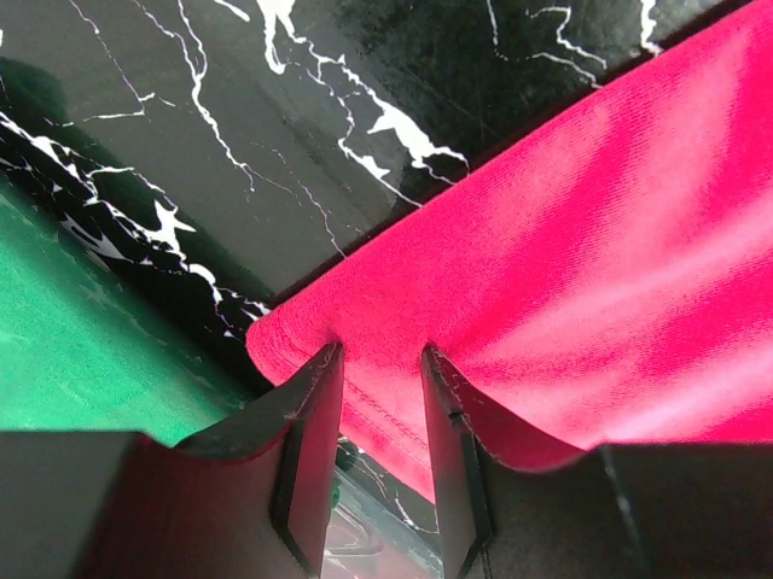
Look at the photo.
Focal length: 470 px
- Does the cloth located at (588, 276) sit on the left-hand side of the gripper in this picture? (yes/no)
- No
